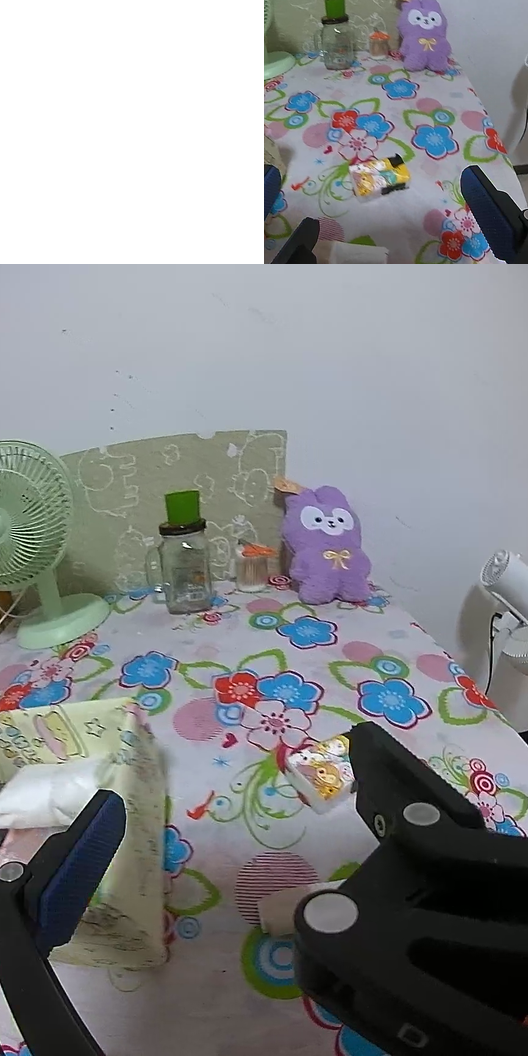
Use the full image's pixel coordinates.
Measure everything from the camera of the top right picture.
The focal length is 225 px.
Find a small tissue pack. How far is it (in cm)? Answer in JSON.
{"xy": [379, 176], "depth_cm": 28.0}
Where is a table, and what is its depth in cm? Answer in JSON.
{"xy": [408, 222], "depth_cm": 24.7}
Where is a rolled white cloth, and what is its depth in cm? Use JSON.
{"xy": [352, 255], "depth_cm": 20.3}
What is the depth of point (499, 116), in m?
0.827
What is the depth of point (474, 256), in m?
0.197
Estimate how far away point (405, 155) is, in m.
0.341
